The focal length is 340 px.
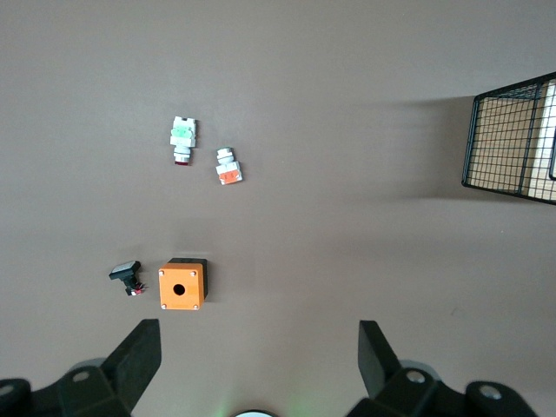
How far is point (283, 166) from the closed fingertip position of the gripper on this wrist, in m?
0.474

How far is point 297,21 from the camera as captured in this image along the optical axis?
57.0cm

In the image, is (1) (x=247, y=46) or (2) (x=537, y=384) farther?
(2) (x=537, y=384)

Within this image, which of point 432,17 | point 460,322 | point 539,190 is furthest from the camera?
point 460,322

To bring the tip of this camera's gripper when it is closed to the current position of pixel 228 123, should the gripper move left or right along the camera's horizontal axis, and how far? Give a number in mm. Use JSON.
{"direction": "left", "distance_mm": 83}

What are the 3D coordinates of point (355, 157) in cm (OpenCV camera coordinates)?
(13.5, -9.8, 60.6)

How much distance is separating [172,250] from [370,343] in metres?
0.581

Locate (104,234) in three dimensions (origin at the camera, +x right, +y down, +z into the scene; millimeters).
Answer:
(-344, 44, 655)

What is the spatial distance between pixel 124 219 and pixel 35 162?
0.199 m

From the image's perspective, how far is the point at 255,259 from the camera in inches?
25.57

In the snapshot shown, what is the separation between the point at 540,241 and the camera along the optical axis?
618mm

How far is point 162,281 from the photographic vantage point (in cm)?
60.1

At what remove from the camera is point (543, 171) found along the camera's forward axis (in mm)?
425

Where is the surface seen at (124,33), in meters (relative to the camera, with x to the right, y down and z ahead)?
(-0.274, -0.314, 0.586)

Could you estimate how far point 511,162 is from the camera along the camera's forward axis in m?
0.528

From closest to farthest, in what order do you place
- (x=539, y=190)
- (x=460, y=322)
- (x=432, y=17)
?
(x=539, y=190)
(x=432, y=17)
(x=460, y=322)

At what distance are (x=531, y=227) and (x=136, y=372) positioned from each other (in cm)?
71.0

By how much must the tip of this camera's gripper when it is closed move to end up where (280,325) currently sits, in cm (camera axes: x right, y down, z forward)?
(0.9, 16.4, 50.8)

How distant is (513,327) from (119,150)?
829mm

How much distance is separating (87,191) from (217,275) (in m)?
0.297

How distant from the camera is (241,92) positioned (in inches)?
23.43

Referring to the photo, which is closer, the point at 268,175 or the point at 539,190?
the point at 539,190

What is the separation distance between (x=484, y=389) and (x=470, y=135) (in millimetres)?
590

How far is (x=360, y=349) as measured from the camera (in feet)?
0.483

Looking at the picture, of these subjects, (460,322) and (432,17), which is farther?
(460,322)

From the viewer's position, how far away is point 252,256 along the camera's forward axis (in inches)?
25.54

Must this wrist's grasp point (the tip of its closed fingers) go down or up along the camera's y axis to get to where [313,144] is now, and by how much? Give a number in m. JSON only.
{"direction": "up", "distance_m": 0.184}
